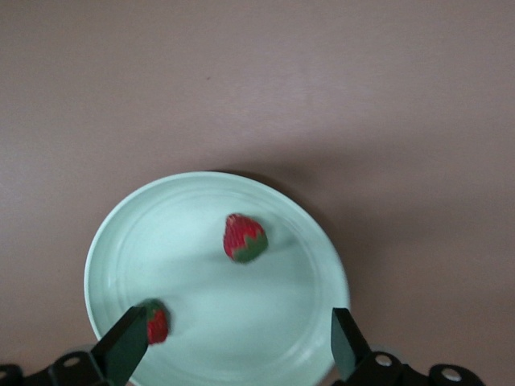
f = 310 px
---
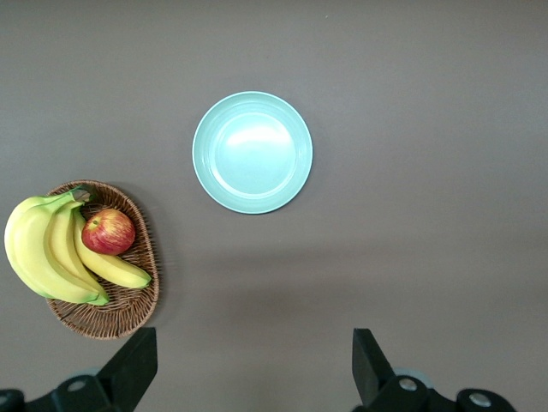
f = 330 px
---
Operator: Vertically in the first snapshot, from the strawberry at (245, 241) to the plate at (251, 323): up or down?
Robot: down
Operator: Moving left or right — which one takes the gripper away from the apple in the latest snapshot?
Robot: right
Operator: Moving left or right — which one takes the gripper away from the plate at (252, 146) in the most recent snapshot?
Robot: right
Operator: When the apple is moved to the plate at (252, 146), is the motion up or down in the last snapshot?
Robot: up
